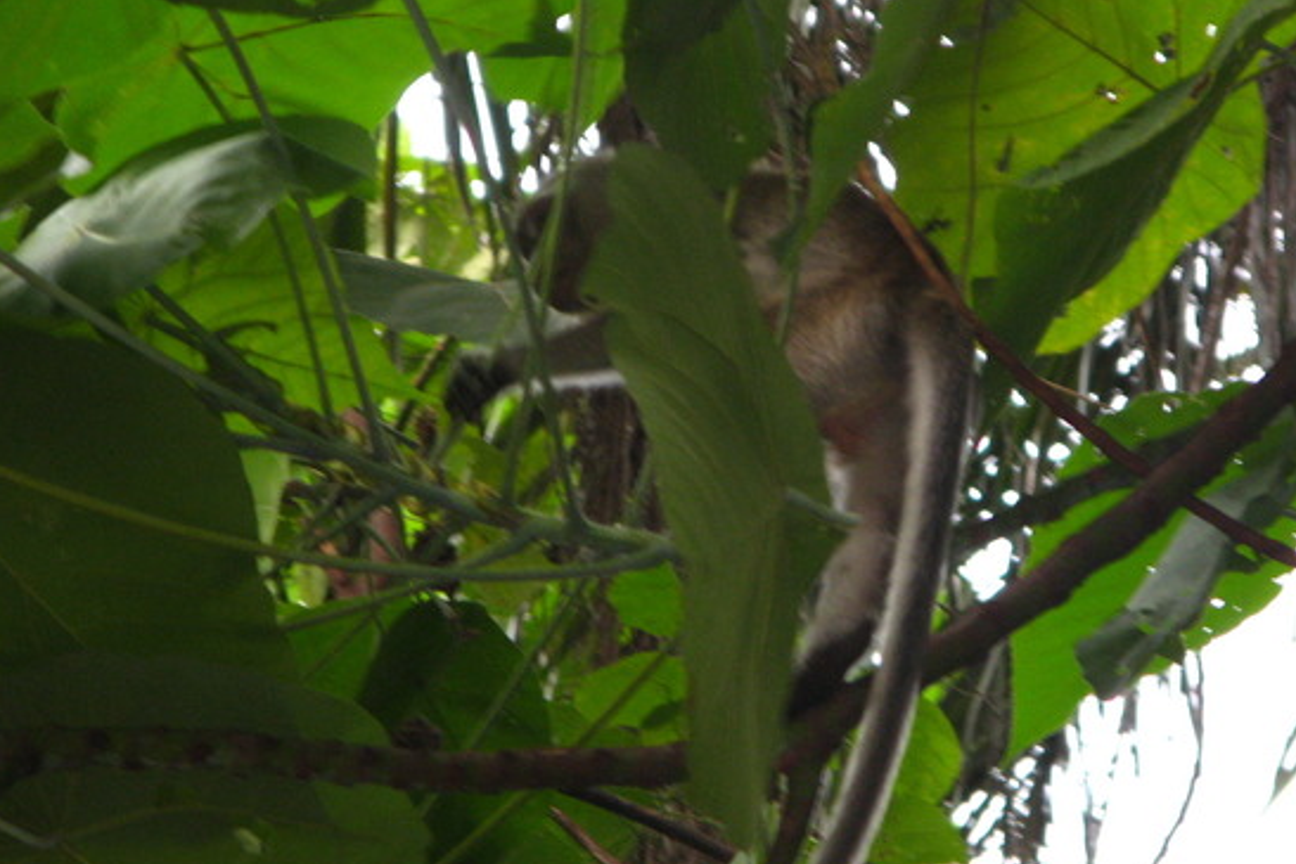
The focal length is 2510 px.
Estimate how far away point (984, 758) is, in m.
2.006
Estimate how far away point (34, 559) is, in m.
1.172
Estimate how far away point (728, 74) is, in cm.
124.9
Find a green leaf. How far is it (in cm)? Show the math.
Pixel: (714, 465)
Edges: (657, 152), (752, 834)
Apparent size = √((752 − 657)² + (834 − 152)²) = 689 px
Real size ≈ 29.3 cm
Distance from the camera = focal length × real size ÷ apparent size = 2510 × 29.3 ÷ 689 = 106.7 cm
